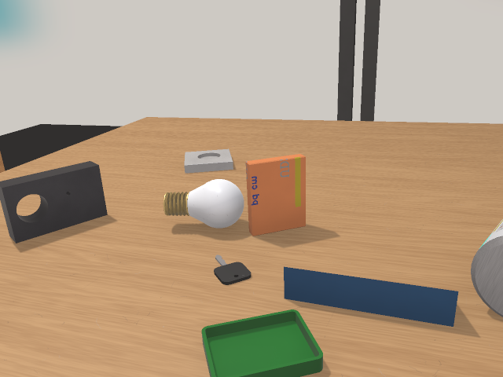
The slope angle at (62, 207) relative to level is 90°.
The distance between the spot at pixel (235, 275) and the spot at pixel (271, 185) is 10.3 cm.
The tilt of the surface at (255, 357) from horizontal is 0°.
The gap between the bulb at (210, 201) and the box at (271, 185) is 0.9 cm.
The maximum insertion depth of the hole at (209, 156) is 0.5 cm.
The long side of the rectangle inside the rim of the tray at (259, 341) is 6.4 cm.
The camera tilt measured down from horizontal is 20°.
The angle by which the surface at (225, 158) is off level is 1°.
